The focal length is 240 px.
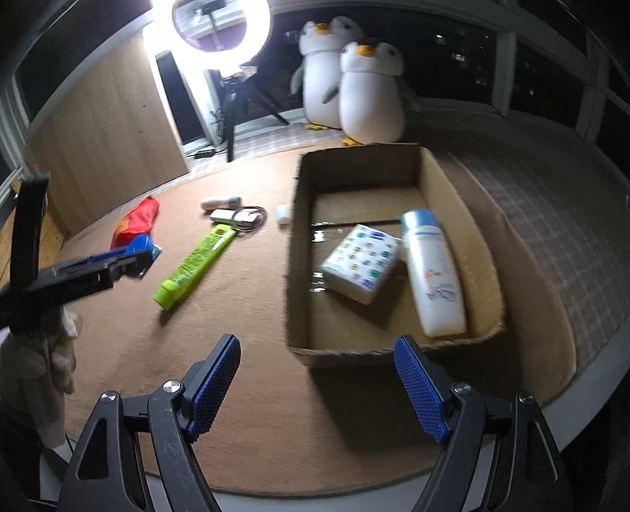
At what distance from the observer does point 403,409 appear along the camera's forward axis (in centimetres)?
17.3

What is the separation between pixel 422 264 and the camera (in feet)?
0.69

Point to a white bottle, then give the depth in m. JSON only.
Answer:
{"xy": [431, 272], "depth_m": 0.201}

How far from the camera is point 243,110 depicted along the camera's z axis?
0.54 metres

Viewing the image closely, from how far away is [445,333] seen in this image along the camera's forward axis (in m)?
0.18

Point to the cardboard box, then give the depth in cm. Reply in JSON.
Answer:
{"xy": [293, 252], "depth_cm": 21.4}

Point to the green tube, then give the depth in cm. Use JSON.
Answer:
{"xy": [197, 265], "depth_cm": 28.5}

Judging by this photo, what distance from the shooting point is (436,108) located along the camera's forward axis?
0.52 meters

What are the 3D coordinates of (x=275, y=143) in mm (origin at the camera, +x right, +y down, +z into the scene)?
(-91, -285, 478)

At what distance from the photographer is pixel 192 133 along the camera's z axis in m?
0.54

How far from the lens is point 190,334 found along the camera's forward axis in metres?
0.25

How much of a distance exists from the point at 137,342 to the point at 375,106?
0.50 metres

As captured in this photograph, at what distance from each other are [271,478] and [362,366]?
13.2cm

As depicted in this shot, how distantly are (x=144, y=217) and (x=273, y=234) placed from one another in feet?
0.87

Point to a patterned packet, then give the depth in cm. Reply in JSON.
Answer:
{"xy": [360, 263], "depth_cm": 21.8}

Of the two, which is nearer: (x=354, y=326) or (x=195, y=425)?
(x=195, y=425)

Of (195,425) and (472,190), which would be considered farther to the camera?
(472,190)

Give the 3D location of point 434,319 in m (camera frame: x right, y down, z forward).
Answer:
(0.097, 0.038, 0.181)

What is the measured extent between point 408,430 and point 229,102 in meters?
0.61

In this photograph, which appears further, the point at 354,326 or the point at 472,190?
the point at 472,190

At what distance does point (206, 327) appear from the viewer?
0.815ft
